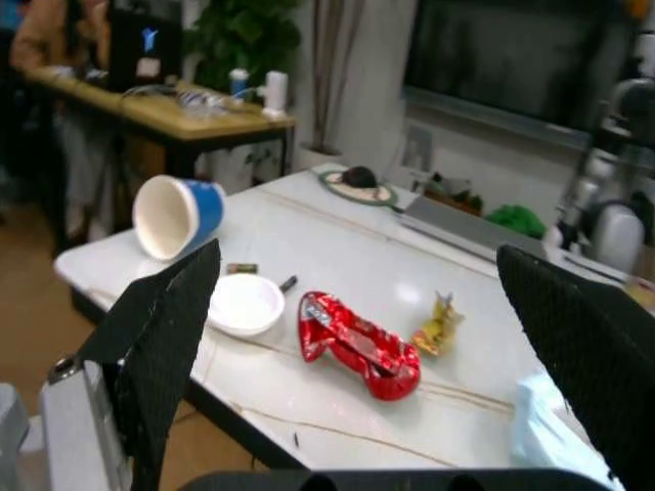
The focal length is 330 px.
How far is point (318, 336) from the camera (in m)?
0.33
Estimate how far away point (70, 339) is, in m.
1.37
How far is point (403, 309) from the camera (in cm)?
46.4
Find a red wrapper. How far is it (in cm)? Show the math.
Position in the image: (358, 345)
Edge pixels: (298, 317), (419, 381)
Size in pixels = sqrt((419 - 298)**2 + (381 - 317)**2) = 137 px
Real size ~ 12.3 cm
Depth = focal length * real size / size in pixels = 330 * 12.3 / 137 = 29.6 cm
